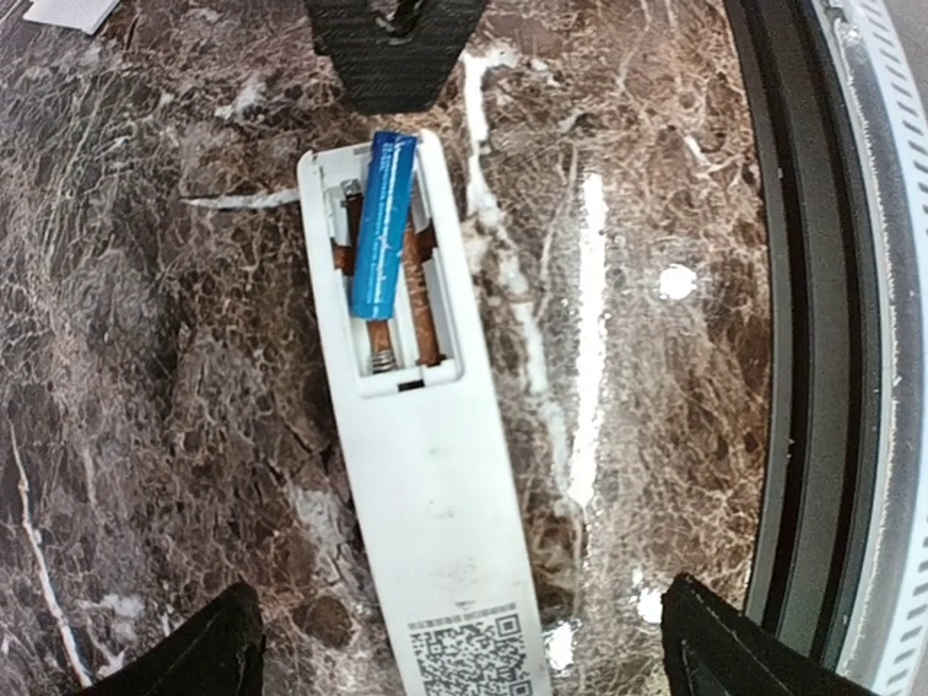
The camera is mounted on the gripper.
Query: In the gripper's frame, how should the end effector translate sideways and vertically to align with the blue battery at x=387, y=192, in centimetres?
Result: 1.6 cm to the left, 7.6 cm up
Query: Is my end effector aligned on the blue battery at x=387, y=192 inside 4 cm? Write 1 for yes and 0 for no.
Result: 0
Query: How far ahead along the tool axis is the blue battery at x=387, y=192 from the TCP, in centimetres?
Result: roughly 4.5 cm
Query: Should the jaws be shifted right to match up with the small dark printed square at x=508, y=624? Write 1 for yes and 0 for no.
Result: 1
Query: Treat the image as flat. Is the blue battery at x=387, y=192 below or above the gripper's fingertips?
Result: above
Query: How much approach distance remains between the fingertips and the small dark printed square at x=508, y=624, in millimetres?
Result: roughly 5 mm
